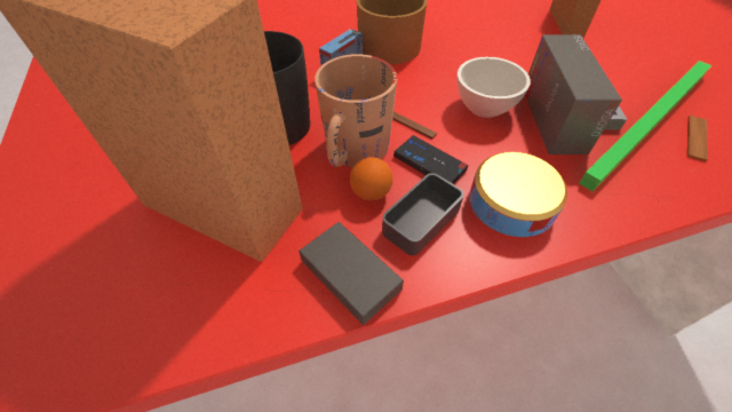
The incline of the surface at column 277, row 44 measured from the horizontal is 89 deg.
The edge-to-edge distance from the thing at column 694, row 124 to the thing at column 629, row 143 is 0.019 meters.
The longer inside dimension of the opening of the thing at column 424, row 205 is 0.074 meters.
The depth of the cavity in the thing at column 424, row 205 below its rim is 0.022 meters.
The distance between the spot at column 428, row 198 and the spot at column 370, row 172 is 0.071 meters.
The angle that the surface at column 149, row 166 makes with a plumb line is 0 deg.
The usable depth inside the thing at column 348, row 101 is 0.086 meters.
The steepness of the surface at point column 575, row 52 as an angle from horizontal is 0 deg.
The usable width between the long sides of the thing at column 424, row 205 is 0.038 meters.
